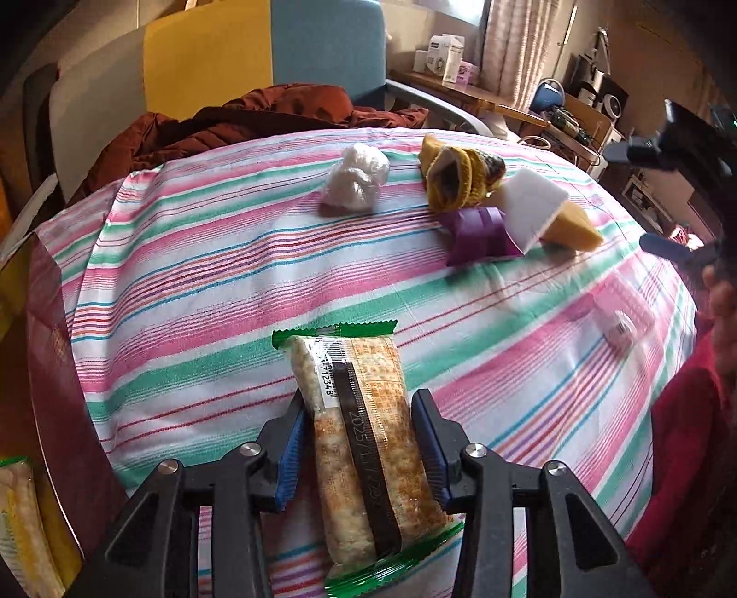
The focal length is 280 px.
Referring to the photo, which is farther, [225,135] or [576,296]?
[225,135]

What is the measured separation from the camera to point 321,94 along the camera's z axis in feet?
1.23

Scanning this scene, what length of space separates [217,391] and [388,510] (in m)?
0.09

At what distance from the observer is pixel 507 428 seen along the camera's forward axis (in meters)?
0.12

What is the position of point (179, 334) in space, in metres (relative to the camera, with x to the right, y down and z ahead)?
(-0.102, 0.007, 0.134)

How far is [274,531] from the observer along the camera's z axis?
0.09m

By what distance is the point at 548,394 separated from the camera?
13.8 cm

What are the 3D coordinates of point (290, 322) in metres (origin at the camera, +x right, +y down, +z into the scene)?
(-0.038, 0.000, 0.148)

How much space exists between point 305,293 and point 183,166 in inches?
9.99

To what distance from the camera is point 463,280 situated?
18.4 centimetres

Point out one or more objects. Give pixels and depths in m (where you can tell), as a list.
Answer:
- crumpled clear plastic wad [354,177]
- purple pouch [484,234]: 0.180 m
- striped cloth [221,275]: 0.160 m
- dark red box wall [60,368]
- white block [534,207]: 0.197 m
- green-edged snack packet [359,441]: 0.094 m

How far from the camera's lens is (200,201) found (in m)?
0.20

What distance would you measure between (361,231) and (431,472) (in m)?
0.17

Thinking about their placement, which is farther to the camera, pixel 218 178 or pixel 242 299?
pixel 218 178

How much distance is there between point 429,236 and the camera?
8.16 inches

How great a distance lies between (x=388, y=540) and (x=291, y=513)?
0.145ft

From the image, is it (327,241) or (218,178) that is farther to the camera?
(218,178)

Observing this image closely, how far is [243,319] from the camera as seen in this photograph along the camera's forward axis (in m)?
0.14
